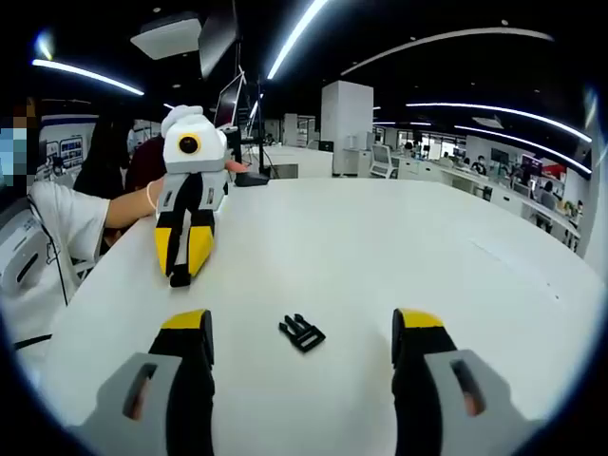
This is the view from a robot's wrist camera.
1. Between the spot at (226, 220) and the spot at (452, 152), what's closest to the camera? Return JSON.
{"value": "spot at (226, 220)"}
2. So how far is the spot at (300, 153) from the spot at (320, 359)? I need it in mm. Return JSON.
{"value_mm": 2088}
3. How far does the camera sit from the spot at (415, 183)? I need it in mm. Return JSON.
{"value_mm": 698}
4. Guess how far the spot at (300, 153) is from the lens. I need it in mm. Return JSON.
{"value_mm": 2013}
